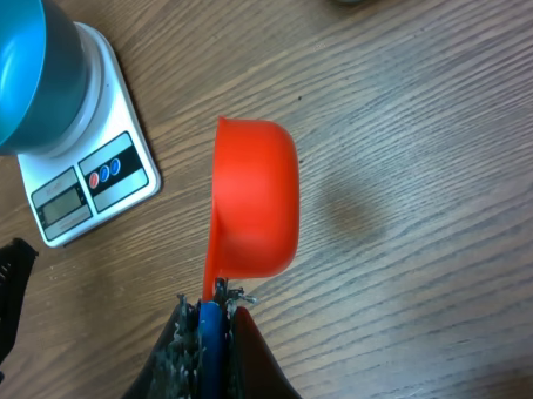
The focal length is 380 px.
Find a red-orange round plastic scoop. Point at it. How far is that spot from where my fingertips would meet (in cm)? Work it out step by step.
Where the fingertips would meet: at (222, 325), depth ≈ 9.5 cm
Red-orange round plastic scoop: at (256, 174), depth ≈ 11.6 cm
Forward = object depth − fingertip depth = 11.6 − 9.5 = 2.1 cm
Right of the fingertips ≈ 1.0 cm
Down from the fingertips ≈ -3.8 cm
Straight-line distance = √(forward² + right² + down²) = √(2.1² + 1.0² + (-3.8)²) = 4.5 cm
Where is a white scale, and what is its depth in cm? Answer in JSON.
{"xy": [89, 176], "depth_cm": 36.8}
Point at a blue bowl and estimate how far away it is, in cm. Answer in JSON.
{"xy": [6, 63], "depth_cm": 39.4}
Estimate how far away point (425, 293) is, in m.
0.254
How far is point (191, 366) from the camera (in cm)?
6.4
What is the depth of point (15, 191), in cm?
44.5
